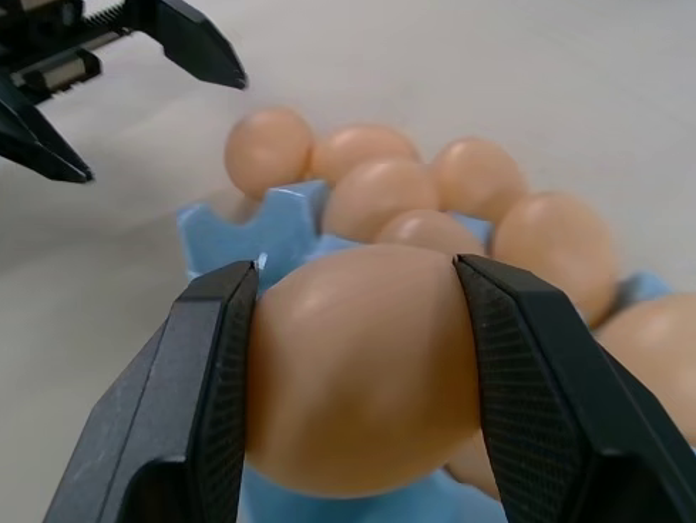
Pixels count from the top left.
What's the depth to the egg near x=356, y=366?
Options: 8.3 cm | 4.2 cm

8.3 cm

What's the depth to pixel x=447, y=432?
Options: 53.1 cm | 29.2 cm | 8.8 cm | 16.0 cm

8.8 cm

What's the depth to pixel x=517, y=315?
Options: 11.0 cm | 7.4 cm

7.4 cm

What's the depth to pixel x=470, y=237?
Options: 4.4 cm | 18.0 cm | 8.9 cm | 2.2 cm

18.0 cm

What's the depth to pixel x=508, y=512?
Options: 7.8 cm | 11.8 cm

7.8 cm

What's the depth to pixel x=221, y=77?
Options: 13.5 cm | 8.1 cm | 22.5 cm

22.5 cm

